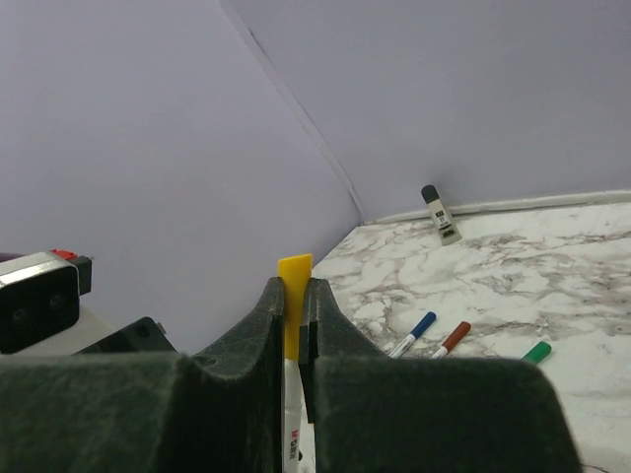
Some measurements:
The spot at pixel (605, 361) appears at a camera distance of 33.4 cm.
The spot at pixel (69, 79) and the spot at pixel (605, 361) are 81.2 cm apart.
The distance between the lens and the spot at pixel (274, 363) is 7.2 cm.
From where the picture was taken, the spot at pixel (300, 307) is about 12.3 cm away.
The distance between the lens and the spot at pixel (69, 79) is 63.1 cm.
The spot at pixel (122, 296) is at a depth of 67.0 cm.
